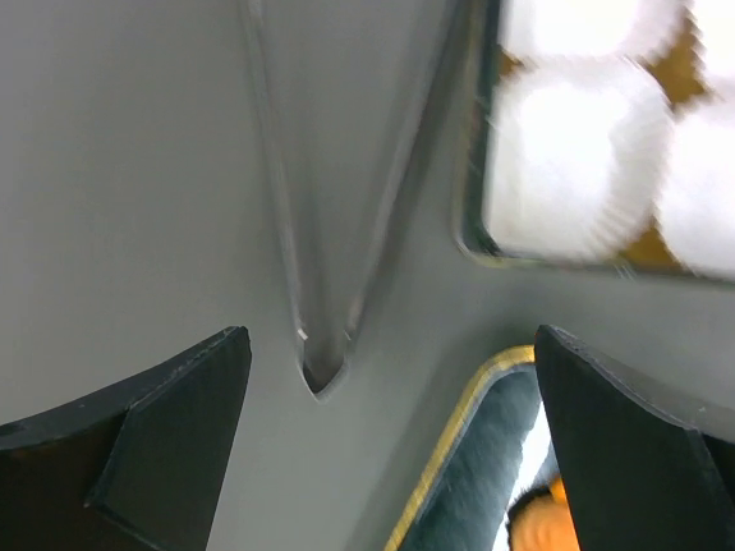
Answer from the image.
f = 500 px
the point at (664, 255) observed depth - 21.6 cm
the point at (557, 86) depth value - 21.1 cm
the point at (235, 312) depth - 23.8 cm
